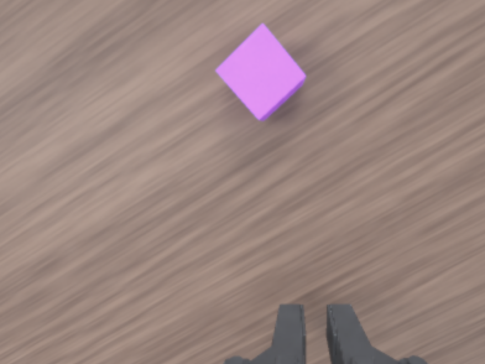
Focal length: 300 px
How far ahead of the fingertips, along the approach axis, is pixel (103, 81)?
approx. 1.0 cm
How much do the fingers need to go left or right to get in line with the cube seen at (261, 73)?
left: 1.9 cm
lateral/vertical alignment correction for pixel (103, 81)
left: 8.0 cm, up: 9.3 cm
